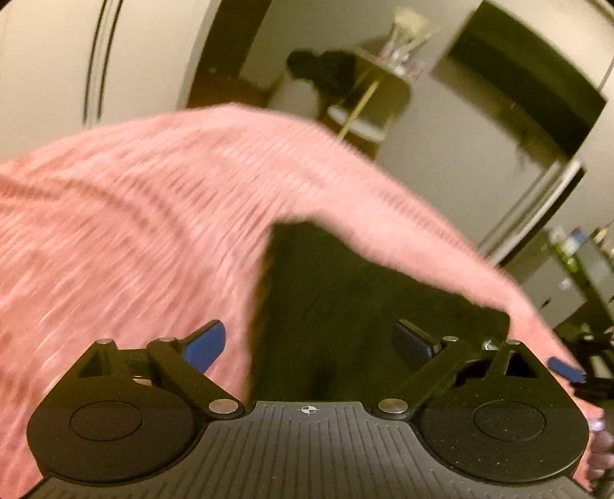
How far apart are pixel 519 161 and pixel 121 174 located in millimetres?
1968

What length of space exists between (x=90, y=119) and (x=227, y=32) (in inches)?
69.24

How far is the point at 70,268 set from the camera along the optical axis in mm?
170

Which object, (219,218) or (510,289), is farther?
(510,289)

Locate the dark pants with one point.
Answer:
(345, 299)

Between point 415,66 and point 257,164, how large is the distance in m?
1.42

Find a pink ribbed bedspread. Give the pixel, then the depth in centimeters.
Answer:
(127, 230), 22.0 centimeters

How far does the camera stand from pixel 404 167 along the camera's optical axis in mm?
1827

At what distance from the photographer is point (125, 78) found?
2.662 feet

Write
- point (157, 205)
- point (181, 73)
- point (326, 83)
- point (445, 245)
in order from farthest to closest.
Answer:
point (326, 83), point (181, 73), point (445, 245), point (157, 205)

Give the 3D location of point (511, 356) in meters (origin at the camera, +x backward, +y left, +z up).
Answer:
(-0.076, -0.070, -0.036)

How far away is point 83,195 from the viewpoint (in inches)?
8.39

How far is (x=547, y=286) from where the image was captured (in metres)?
1.14

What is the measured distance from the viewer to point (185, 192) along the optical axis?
281 mm

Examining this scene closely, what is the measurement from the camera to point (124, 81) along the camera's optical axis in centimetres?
82.1

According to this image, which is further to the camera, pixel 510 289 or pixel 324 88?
pixel 324 88

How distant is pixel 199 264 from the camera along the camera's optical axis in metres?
0.24

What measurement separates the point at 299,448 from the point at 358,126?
179.0cm

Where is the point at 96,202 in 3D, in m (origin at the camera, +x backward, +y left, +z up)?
(-0.217, 0.203, 0.049)
